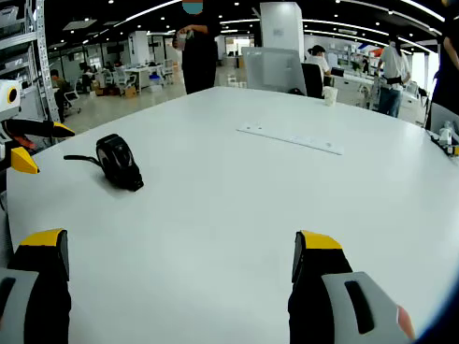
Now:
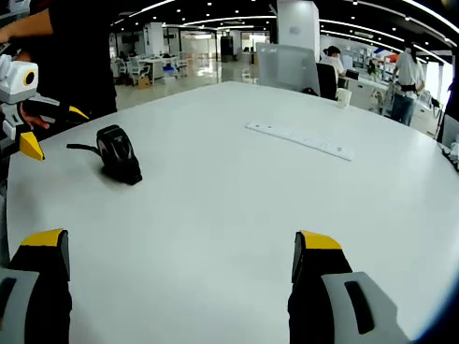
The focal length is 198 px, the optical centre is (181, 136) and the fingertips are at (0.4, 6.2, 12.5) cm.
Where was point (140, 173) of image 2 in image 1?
[141, 179]
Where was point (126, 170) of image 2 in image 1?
[128, 177]
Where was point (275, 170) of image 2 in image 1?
[269, 168]
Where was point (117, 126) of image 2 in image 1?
[116, 135]
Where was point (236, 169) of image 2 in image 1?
[233, 170]
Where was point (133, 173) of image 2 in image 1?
[134, 180]
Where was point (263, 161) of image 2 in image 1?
[257, 160]
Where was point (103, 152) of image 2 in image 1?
[103, 161]
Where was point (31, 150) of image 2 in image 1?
[24, 165]
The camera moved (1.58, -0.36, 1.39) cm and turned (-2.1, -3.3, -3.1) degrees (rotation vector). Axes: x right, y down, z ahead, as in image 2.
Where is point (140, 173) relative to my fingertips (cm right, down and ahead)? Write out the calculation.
In image 1: (141, 179)
Lens distortion: small
Corrected for the turn = (141, 179) rotated by (2.1, 3.3, 3.1) degrees = (151, 169)
Disparity in x = 151 - 140 = 11 px
Pixels from centre = 151 - 181 = -30 px
Depth = (focal length * move right - pixels from centre * move ahead) / disparity = (198 * 1.58 - (-30) * 1.39) / 11 = (312.84 - (-41.7)) / 11 = 354.54 / 11 = 32.2 cm
Right of the camera ~ -6.9 cm
Down from the camera ~ 6.1 cm
From the fingertips = (right, down, depth) - fingertips = (-6.9, 6.1, 32.2) - (0.4, 6.2, 12.5) = (-7.3, -0.1, 19.7) cm
Would closing now pinch that exact spot? no
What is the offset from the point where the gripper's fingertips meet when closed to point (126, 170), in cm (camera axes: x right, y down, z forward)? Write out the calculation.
In image 1: (128, 177)
Lens distortion: small
Corrected for the turn = (128, 177) rotated by (2.1, 3.3, 3.1) degrees = (138, 166)
Disparity in x = 138 - 126 = 12 px
Pixels from centre = 138 - 181 = -43 px
Depth = (focal length * move right - pixels from centre * move ahead) / disparity = (198 * 1.58 - (-43) * 1.39) / 12 = (312.84 - (-59.77)) / 12 = 372.61 / 12 = 31.1 cm
Right of the camera ~ -8.9 cm
Down from the camera ~ 5.6 cm
From the fingertips = (right, down, depth) - fingertips = (-8.9, 5.6, 31.1) - (0.4, 6.2, 12.5) = (-9.3, -0.6, 18.6) cm
Would closing now pinch that exact spot? no
